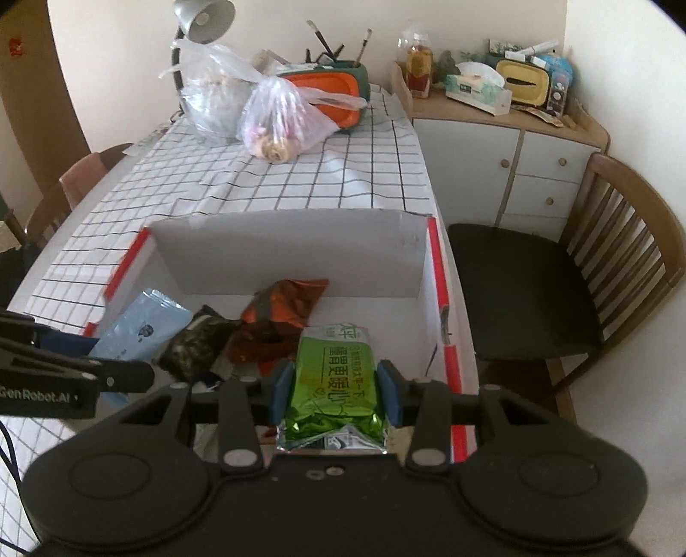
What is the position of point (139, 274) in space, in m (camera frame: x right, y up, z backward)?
(-0.191, 0.017, -0.266)

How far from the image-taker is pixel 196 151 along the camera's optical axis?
25.12 inches

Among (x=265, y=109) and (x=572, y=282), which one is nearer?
(x=265, y=109)

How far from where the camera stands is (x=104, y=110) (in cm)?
85.2

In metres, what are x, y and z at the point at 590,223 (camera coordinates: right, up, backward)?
(0.723, 0.198, -0.686)

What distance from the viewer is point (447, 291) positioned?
201 mm

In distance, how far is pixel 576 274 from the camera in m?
0.73

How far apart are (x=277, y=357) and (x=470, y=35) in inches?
40.36

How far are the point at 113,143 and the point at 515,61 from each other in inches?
57.79

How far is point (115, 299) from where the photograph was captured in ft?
0.76

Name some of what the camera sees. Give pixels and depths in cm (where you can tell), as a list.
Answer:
- orange container [332,87]: 51.0 cm
- cabinet [514,163]: 69.1 cm
- desk lamp [201,22]
- green foil snack packet [334,377]
- wooden chair [557,274]: 73.9 cm

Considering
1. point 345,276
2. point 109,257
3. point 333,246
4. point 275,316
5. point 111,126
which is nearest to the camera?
point 275,316

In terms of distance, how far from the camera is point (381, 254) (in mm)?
286

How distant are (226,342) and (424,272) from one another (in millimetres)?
182

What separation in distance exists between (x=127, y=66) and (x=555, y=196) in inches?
58.03

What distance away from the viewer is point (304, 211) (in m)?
0.26

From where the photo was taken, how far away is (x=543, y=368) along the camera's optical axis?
3.222ft

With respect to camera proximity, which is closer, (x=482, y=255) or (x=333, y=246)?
(x=333, y=246)
